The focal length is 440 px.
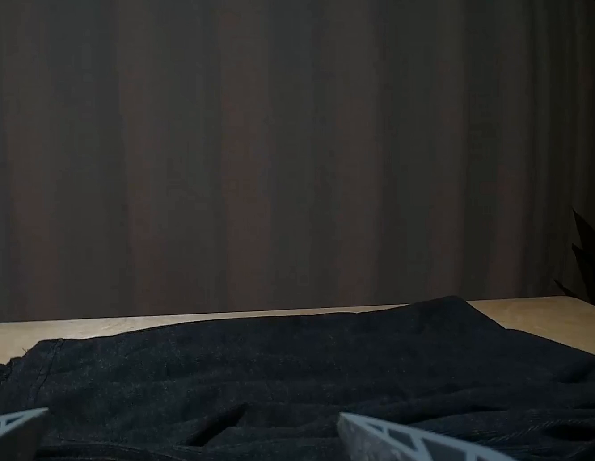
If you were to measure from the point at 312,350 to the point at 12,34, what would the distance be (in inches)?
37.66

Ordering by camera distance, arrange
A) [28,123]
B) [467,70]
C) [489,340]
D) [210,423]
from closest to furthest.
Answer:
[210,423] < [489,340] < [28,123] < [467,70]

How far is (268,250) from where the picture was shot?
1.00 metres

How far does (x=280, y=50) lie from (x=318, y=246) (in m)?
0.42

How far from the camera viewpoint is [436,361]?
1.115ft

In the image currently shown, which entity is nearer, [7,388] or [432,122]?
[7,388]

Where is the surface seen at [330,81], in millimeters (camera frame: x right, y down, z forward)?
(75, -317, 975)

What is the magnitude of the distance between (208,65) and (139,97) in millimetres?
160

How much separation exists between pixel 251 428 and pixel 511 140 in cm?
103.7

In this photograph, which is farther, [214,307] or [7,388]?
[214,307]

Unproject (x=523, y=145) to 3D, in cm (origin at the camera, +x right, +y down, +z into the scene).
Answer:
(52.8, -20.0, 107.9)

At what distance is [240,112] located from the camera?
0.95 meters

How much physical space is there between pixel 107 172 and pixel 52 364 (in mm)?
714

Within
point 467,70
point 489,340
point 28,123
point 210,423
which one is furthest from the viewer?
point 467,70

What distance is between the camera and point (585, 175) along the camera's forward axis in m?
1.12

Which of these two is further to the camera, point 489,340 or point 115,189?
point 115,189

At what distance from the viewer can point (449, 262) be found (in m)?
1.08

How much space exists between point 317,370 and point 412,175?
79.4cm

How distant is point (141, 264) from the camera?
0.96 m

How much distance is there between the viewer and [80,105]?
0.90 metres

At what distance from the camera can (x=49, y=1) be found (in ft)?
2.80

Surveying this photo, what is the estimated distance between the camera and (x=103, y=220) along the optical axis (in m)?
0.93

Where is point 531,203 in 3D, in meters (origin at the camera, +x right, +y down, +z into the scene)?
(0.558, -0.069, 1.100)
